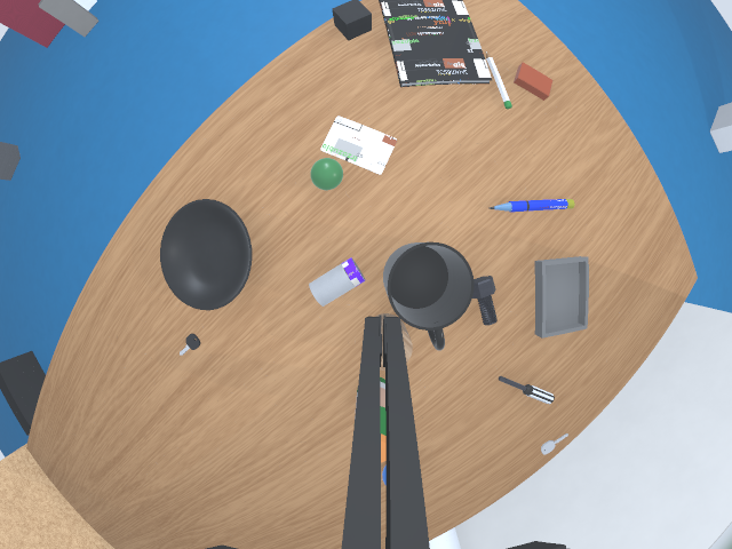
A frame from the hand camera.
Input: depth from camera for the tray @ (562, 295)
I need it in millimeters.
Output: 387 millimeters
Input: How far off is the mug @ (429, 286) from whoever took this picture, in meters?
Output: 0.387 meters
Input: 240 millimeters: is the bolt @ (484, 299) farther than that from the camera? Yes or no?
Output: Yes
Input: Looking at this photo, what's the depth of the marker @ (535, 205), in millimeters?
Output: 365 millimeters
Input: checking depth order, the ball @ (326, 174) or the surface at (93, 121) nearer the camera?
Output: The ball @ (326, 174)
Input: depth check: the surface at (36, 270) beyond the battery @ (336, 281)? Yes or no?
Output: Yes
